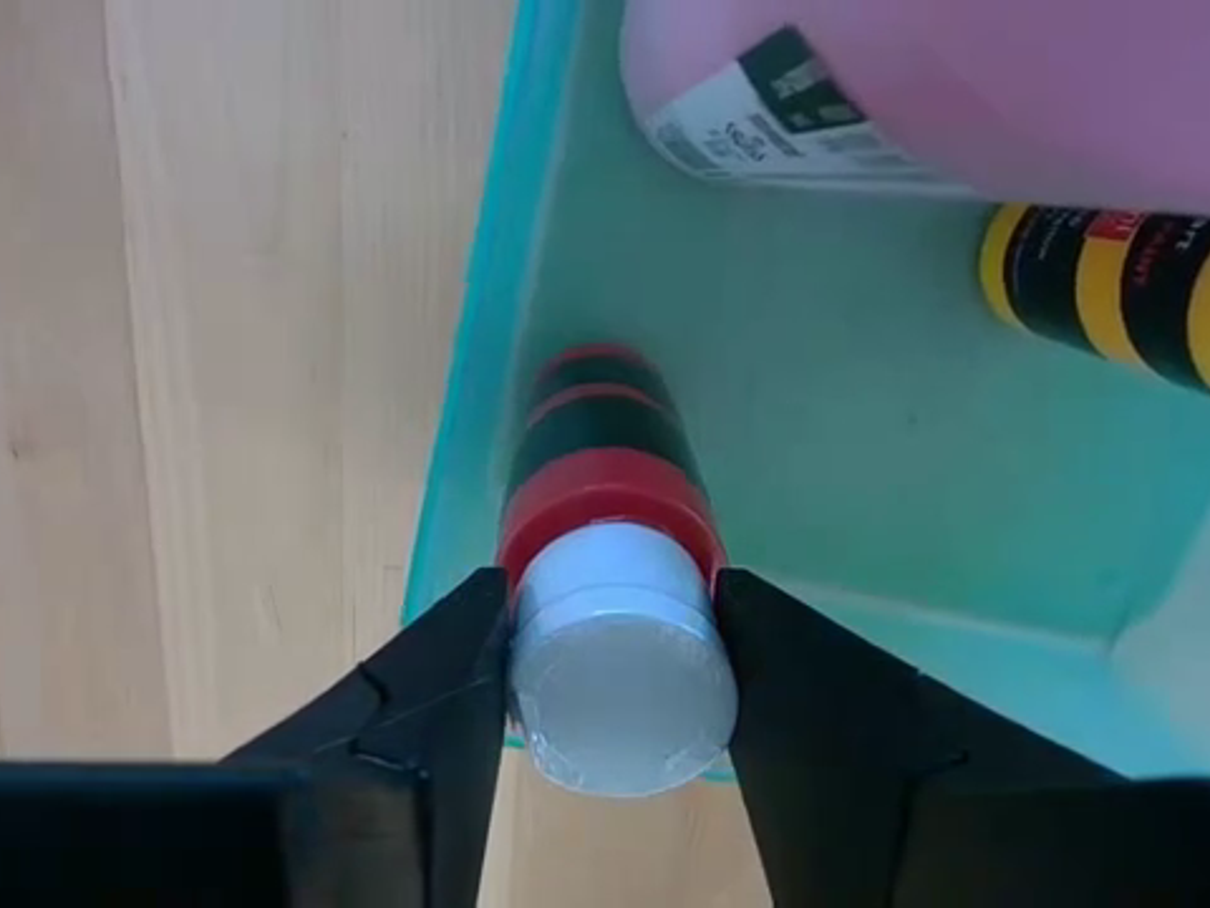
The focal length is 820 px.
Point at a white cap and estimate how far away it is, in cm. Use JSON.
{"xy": [621, 684], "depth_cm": 9.1}
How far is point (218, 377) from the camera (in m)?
0.184
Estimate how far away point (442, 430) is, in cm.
18.7
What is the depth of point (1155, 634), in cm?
19.9
